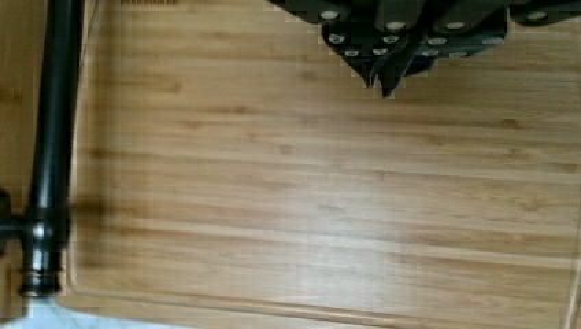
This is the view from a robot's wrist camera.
Input: Need the farther of pixel (52, 52) and pixel (266, 248) from the camera. Reply in plain English.
Output: That's pixel (266, 248).
